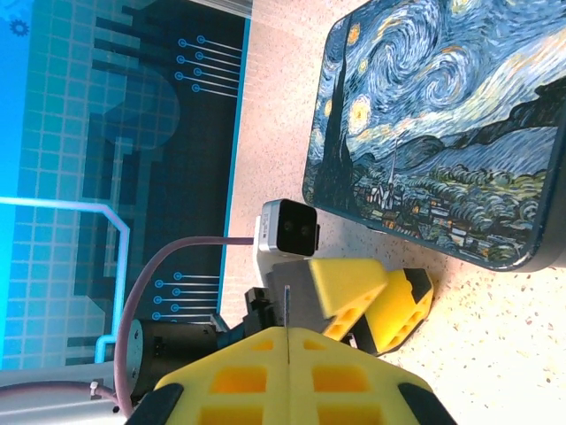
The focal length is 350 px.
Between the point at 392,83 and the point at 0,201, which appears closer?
the point at 392,83

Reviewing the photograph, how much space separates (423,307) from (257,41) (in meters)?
0.624

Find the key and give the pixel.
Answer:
[286, 301]

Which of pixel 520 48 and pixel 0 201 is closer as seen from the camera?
pixel 520 48

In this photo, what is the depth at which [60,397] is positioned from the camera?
0.276m

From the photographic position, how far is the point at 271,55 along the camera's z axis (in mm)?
594

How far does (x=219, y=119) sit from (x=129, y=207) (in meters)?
0.283

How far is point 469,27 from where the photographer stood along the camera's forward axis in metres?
0.136

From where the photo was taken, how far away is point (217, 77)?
79.9 centimetres

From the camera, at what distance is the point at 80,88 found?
2.273 ft

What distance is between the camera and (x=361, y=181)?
195 mm

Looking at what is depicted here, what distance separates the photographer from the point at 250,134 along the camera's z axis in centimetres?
66.3

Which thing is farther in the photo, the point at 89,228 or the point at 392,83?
the point at 89,228

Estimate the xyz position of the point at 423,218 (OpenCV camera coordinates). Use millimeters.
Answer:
(61, 1, 151)

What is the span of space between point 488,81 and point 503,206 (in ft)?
0.155

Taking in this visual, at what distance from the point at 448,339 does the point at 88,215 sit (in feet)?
2.343

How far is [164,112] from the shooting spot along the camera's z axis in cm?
75.9

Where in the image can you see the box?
(442, 133)

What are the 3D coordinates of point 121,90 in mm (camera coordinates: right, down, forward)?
(-342, -263, 722)
